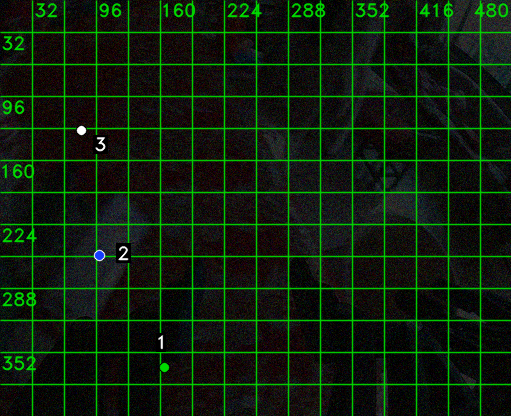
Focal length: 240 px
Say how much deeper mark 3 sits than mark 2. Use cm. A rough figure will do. 11 centimeters.
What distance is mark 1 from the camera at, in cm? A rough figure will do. 16 centimeters.
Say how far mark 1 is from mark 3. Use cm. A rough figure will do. 33 centimeters.
